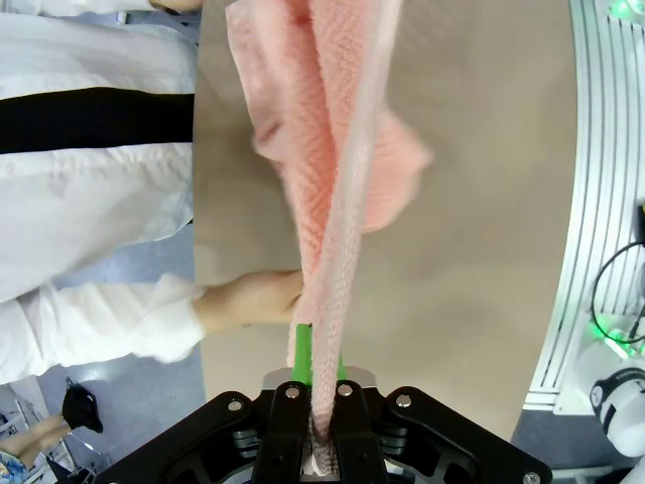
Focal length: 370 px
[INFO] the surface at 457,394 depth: 21 in.
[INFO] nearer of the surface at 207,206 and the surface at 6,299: The surface at 6,299.
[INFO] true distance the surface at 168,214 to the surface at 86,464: 146 in.
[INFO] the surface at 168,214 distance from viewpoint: 24 in.
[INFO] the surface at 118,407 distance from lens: 87 in.
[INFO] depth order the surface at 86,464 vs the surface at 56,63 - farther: The surface at 86,464.
